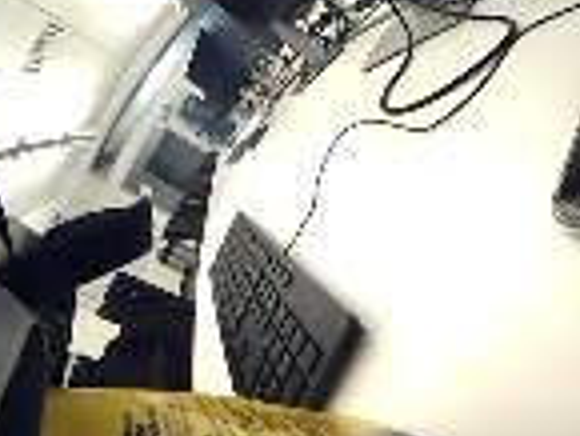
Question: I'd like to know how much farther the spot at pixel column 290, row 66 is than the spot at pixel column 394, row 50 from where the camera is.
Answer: 59.8cm

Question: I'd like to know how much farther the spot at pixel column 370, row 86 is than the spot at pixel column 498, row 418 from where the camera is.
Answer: 34.5cm

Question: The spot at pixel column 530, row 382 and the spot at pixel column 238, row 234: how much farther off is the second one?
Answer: 40.0cm

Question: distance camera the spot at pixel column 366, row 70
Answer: 47.1cm

